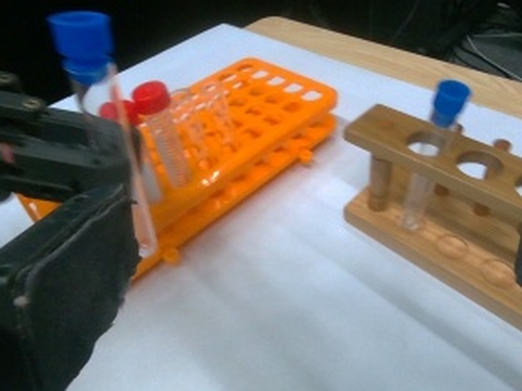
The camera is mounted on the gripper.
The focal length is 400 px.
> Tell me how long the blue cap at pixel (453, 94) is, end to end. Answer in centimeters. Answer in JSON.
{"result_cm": 2.2}
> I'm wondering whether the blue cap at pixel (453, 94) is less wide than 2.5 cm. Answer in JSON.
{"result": true}
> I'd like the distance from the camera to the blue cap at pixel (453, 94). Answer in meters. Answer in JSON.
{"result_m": 0.189}
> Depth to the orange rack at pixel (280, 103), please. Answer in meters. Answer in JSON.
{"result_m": 0.335}
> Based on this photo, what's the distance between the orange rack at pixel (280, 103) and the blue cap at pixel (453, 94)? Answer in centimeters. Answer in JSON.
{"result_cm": 17.1}
